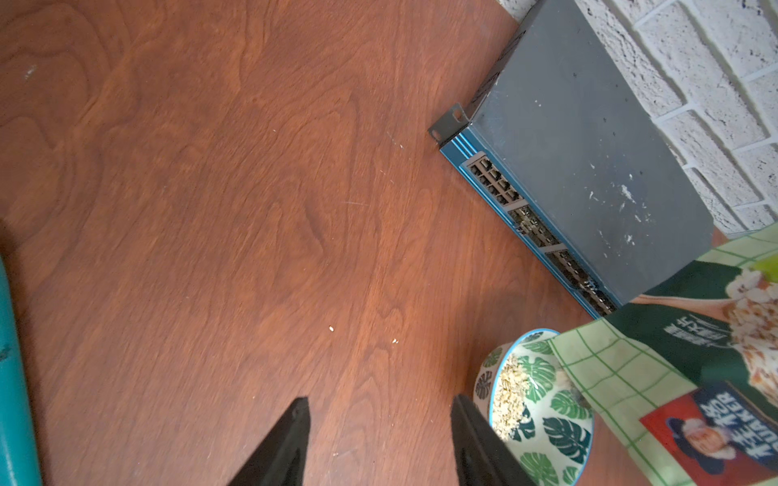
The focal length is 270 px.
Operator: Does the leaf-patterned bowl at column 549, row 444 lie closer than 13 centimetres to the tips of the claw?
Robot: No.
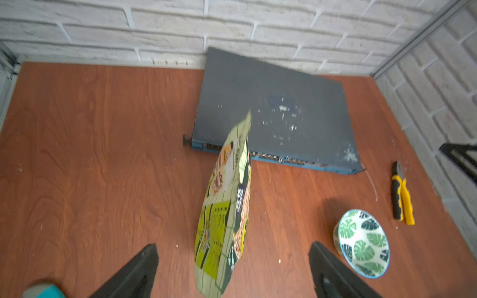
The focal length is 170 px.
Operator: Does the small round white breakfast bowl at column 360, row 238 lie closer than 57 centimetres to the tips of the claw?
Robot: Yes.
